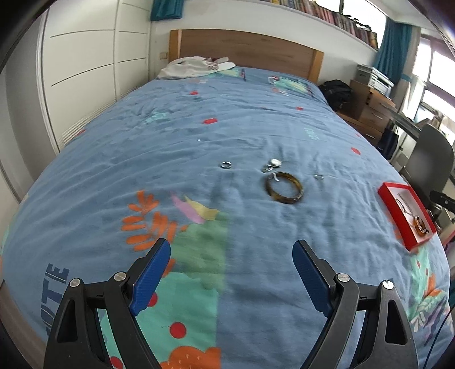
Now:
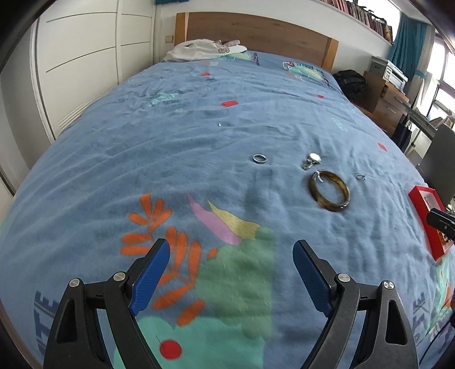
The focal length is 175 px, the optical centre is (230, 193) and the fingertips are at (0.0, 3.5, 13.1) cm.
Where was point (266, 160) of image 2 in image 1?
[231, 166]
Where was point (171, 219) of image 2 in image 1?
[158, 207]
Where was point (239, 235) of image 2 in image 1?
[204, 217]
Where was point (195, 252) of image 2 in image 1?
[172, 227]
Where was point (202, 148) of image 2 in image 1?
[183, 158]
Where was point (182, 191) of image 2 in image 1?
[166, 188]
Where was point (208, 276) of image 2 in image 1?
[179, 243]
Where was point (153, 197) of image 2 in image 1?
[146, 192]
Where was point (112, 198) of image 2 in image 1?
[116, 194]
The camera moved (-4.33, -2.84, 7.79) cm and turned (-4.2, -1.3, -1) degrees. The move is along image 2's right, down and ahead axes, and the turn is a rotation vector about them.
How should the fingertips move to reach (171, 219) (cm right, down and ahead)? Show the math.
Match in image 1: (158, 207)
Lens distortion: small
With the camera's turn undone = (158, 207) rotated by (4.2, 1.3, 1) degrees = (163, 193)
Disparity in y = 193 - 219 = -26 px
Pixels from centre = 193 - 193 = 0 px
Depth = (focal length * move down - pixels from centre * move ahead) / disparity = (175 * (-2.84) - 0 * 7.79) / (-26) = (-497 - 0) / (-26) = -497 / (-26) = 19.1 cm
Right of the camera ≈ -6.7 cm
Down from the camera ≈ 3.0 cm
From the fingertips = (right, down, depth) - fingertips = (-6.7, 3.0, 19.1) - (0.0, 3.5, 13.1) = (-6.7, -0.5, 6.0) cm
Is that point where the fingertips would close? no
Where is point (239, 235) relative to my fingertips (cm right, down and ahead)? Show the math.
Match in image 1: (204, 217)
Lens distortion: small
With the camera's turn undone = (204, 217) rotated by (4.2, 1.3, 1) degrees = (208, 204)
Disparity in x = 208 - 239 = -31 px
Pixels from centre = 208 - 230 = -22 px
Depth = (focal length * move right - pixels from centre * move ahead) / disparity = (175 * (-4.33) - (-22) * 7.79) / (-31) = (-757.75 - (-171.38)) / (-31) = -586.37 / (-31) = 18.9 cm
Right of the camera = (x - centre x) * depth / focal length = (239 - 230) * 18.9 / 175 = 1.0 cm
Down from the camera = (y - centre y) * depth / focal length = (235 - 193) * 18.9 / 175 = 4.5 cm
From the fingertips = (right, down, depth) - fingertips = (1.0, 4.5, 18.9) - (0.0, 3.5, 13.1) = (1.0, 1.0, 5.8) cm
Is that point where the fingertips would close? no
